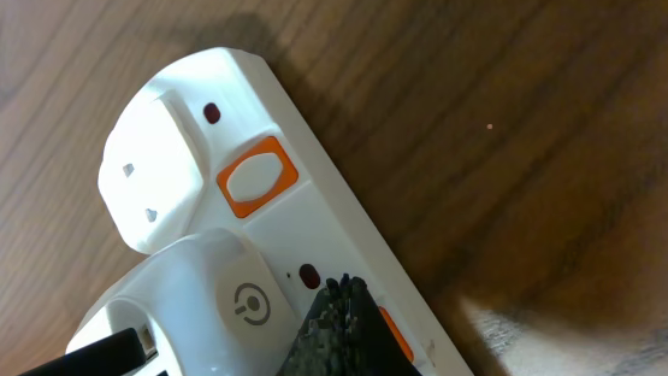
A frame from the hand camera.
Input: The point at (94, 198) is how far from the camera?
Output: 19.1 centimetres.
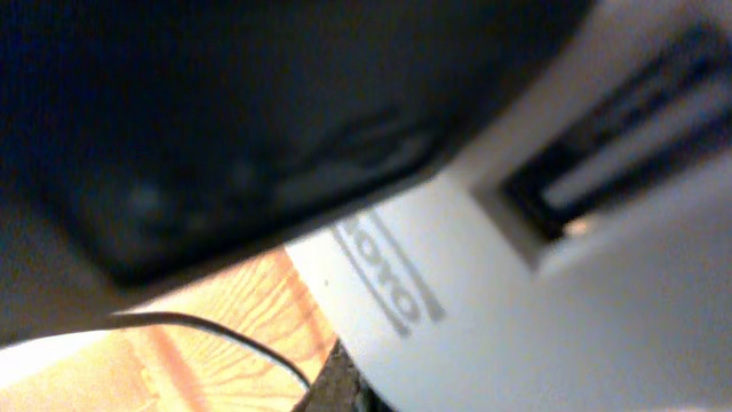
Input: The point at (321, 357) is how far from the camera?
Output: 19.2 centimetres.
